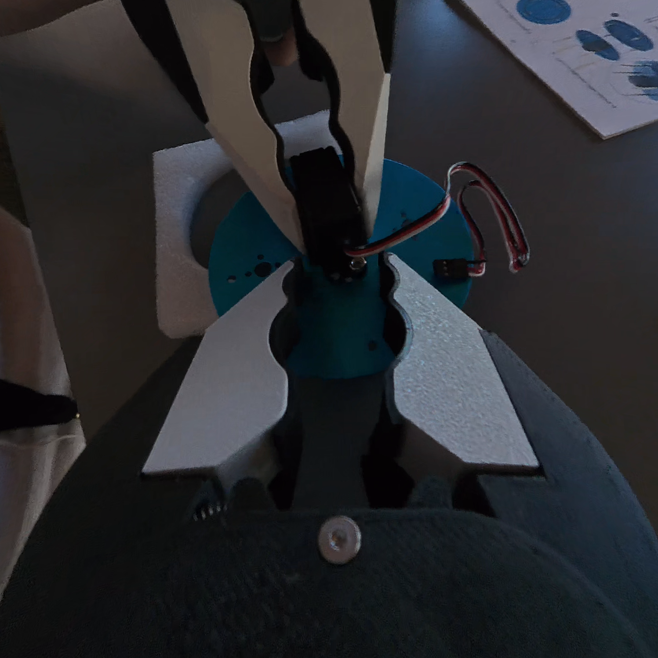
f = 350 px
Measured from the camera, the spot at pixel (x=238, y=4) is 11 centimeters away.
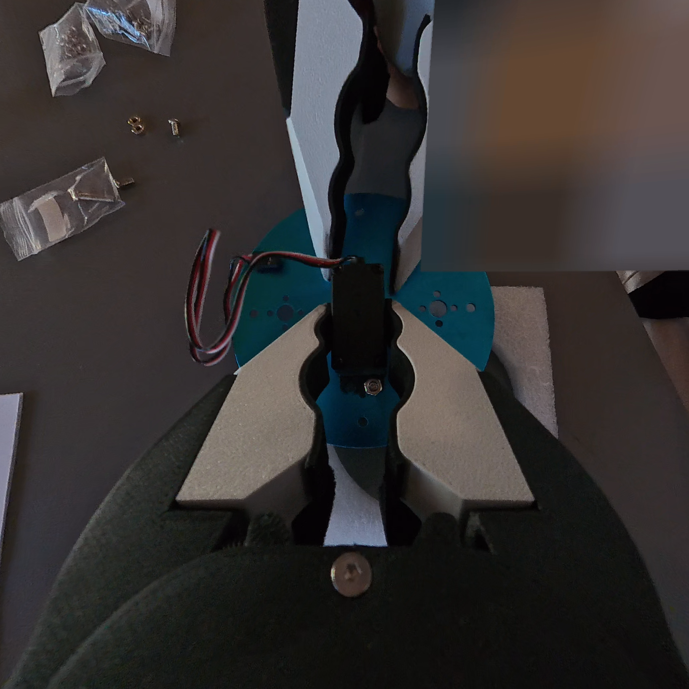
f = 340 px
Measured from the camera, the spot at pixel (x=239, y=528) is 7 centimeters away.
